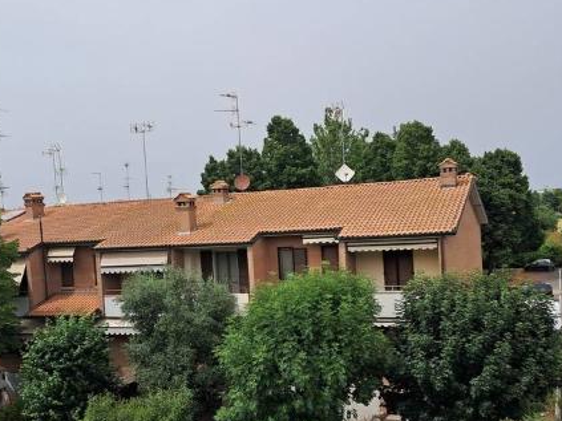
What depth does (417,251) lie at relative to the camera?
79.5ft

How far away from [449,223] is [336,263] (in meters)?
4.86

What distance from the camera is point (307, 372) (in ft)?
52.2

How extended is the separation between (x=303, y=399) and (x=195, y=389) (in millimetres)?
5723

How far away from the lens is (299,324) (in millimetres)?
16383

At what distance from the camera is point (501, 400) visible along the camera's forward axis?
15.8m

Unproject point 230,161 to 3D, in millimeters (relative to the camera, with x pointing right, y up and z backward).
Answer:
(-4047, 3926, -52149)

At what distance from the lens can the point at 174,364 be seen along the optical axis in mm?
20582

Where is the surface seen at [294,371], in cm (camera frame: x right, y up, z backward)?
(33, -394, -1572)

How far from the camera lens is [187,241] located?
2651 centimetres

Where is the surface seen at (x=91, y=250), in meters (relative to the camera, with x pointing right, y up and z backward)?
(-8.59, -1.81, -29.22)

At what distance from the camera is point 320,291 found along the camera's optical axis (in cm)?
1698

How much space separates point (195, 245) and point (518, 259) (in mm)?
43848

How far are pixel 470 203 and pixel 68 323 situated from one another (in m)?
17.1

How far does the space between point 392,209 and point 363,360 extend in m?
10.3

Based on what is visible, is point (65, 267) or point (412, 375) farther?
point (65, 267)

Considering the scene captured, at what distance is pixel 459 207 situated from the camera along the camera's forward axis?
24.2m

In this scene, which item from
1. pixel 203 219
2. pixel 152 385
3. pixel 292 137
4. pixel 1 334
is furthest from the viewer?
pixel 292 137

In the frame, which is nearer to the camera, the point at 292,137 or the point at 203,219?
the point at 203,219

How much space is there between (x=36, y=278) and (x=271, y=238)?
11.3 metres

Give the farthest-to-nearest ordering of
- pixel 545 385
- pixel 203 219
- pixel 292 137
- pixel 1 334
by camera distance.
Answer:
pixel 292 137 > pixel 203 219 > pixel 1 334 > pixel 545 385

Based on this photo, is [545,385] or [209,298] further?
[209,298]

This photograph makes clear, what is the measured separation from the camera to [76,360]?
2065 centimetres
